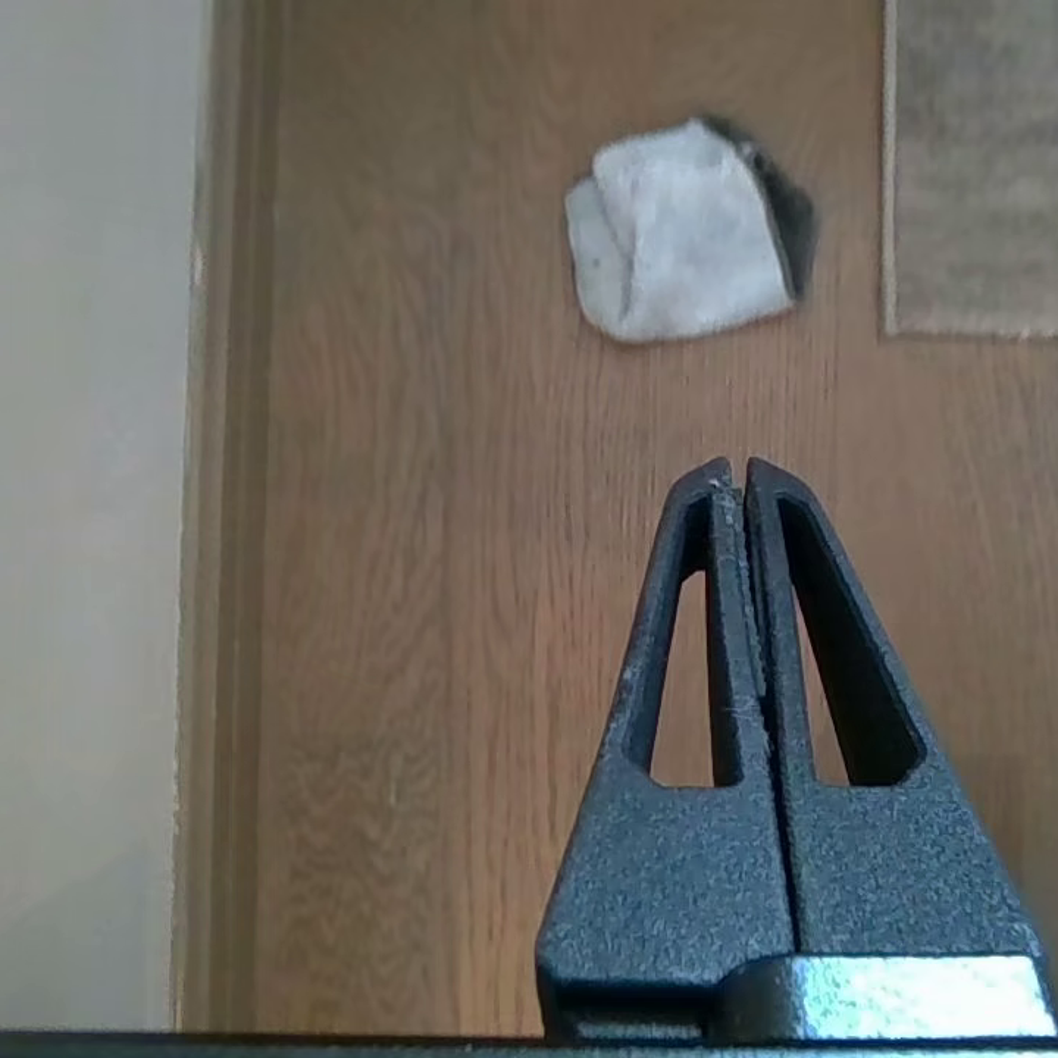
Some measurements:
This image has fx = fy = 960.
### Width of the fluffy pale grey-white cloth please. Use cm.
12.6cm

